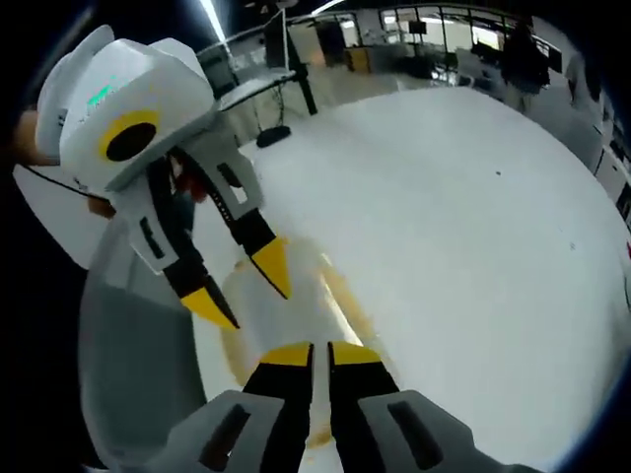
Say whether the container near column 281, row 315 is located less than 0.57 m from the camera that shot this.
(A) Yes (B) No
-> A
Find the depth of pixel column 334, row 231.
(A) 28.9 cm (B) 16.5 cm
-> A
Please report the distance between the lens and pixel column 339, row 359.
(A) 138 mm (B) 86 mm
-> B
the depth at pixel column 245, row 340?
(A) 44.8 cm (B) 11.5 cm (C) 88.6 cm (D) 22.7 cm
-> D
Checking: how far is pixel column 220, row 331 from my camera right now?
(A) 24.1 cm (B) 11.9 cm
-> A
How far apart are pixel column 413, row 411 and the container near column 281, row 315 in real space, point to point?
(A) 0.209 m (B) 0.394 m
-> A
